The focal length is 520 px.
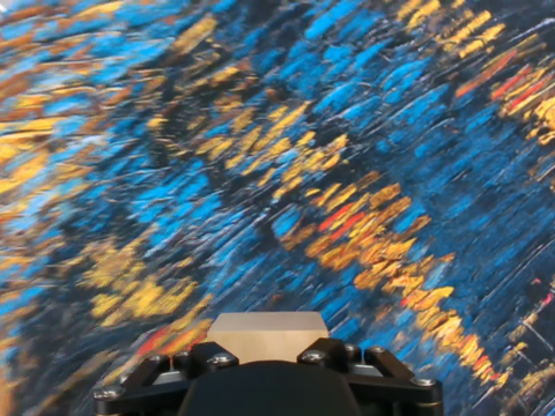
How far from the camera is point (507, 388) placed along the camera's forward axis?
13.30 inches

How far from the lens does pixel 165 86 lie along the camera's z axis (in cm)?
35.4

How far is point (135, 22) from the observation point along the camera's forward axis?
0.356 metres

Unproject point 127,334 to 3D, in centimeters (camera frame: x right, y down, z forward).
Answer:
(-10.1, 8.5, 34.9)

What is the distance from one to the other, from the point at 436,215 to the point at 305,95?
11.7 centimetres

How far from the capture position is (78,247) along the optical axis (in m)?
0.353

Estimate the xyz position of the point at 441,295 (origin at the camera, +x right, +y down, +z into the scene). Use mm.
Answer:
(107, 57, 341)

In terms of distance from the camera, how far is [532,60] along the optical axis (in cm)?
34.4

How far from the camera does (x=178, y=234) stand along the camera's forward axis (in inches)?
13.78

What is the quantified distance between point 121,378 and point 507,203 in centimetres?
27.9

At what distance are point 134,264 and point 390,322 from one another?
174 millimetres

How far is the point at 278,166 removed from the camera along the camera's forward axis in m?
0.349

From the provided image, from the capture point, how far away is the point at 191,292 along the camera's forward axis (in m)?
0.349

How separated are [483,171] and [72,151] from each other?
275 millimetres

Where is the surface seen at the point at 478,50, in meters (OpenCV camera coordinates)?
(0.131, -0.103, 0.346)

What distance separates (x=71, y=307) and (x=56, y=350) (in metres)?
0.031

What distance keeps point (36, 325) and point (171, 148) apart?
15.1 centimetres

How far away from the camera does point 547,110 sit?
13.47 inches
